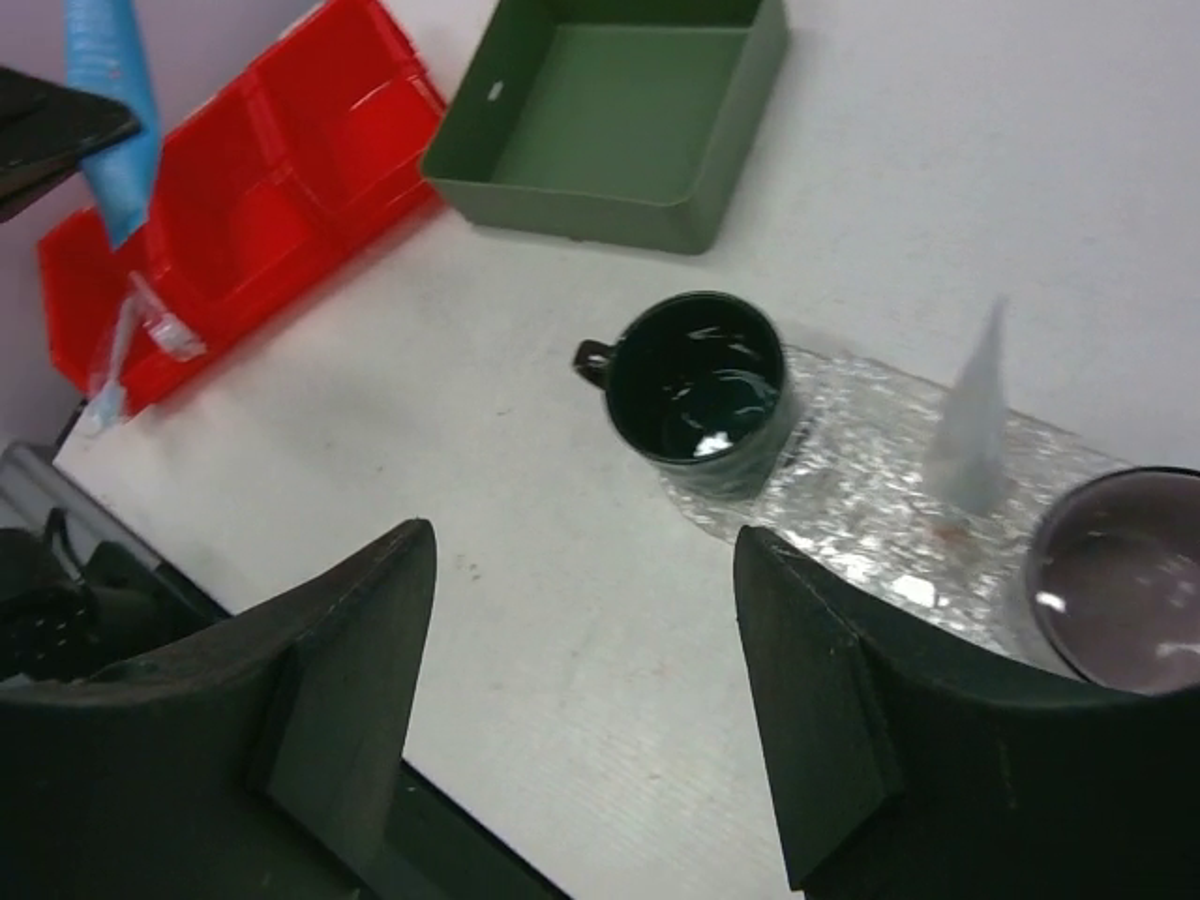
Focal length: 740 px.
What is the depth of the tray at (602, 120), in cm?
51.8
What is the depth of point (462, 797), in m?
0.42
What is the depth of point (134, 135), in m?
0.36
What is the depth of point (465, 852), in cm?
41.0
